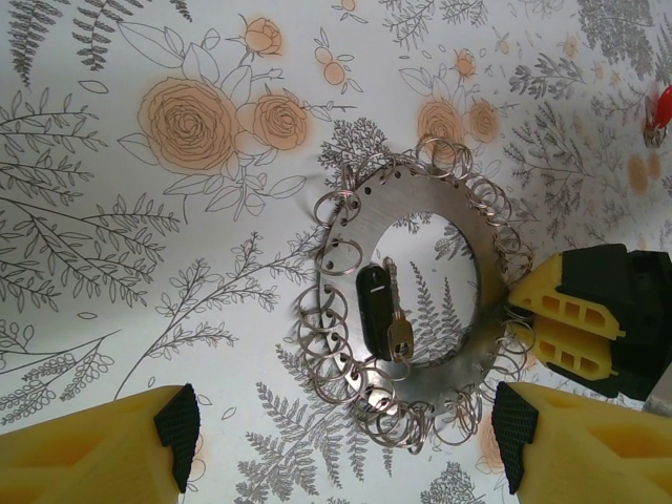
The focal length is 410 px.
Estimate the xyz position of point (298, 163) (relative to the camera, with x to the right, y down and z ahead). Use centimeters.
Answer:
(-1.9, -4.2, 19.4)

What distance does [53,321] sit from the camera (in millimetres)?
140

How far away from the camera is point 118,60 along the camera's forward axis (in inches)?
6.13

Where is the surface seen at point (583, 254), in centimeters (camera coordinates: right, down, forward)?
(14.3, 0.1, 23.8)

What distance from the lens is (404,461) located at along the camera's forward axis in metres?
0.216

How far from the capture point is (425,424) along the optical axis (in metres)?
0.225

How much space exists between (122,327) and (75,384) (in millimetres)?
24

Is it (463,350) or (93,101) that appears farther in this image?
(463,350)

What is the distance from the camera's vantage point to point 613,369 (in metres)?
0.223

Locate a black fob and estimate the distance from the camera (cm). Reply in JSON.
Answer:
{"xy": [373, 305], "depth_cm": 20.4}

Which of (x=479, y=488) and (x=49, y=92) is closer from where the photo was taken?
(x=49, y=92)

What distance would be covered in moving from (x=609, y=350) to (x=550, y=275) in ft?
0.174

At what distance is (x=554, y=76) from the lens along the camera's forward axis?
1.048 feet

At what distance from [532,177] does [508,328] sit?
11.1 centimetres

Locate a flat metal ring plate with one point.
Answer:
(357, 227)

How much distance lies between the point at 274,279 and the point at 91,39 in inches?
4.59

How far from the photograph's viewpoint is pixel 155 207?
160mm

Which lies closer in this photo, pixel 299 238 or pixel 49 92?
pixel 49 92

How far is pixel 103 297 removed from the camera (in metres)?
0.148
